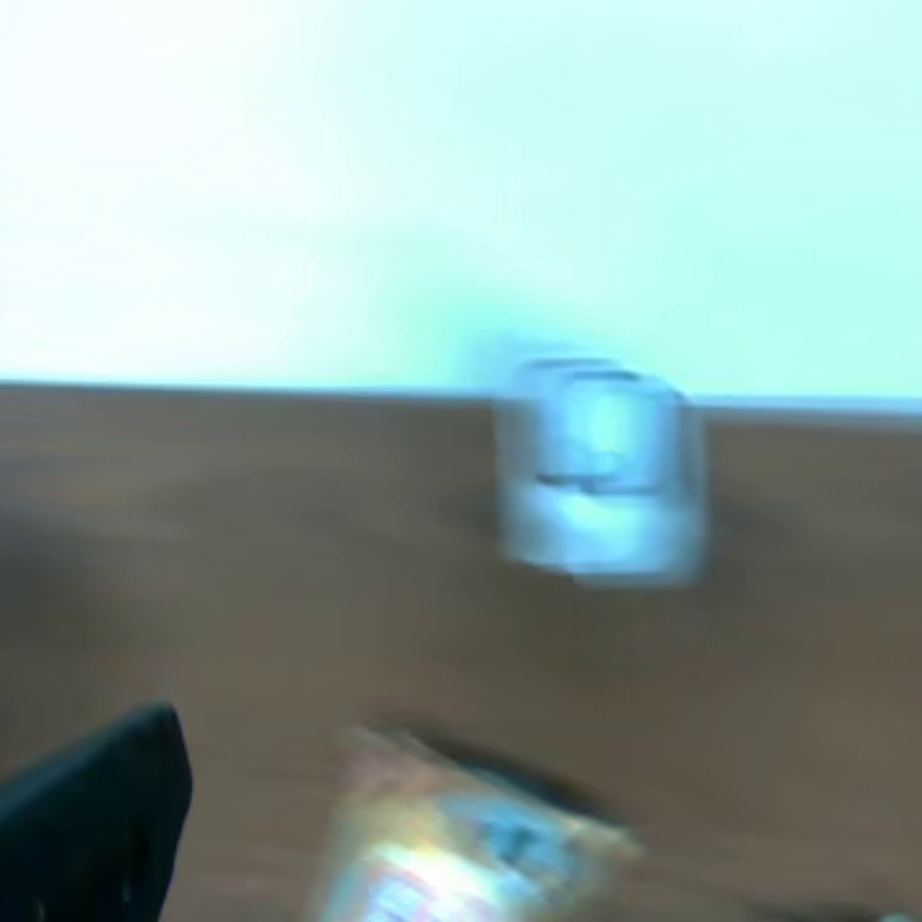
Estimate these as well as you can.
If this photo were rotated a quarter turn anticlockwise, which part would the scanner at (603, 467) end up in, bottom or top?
top
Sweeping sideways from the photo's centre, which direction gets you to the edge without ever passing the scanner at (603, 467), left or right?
left
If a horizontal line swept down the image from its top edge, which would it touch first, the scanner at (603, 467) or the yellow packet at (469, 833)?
the scanner
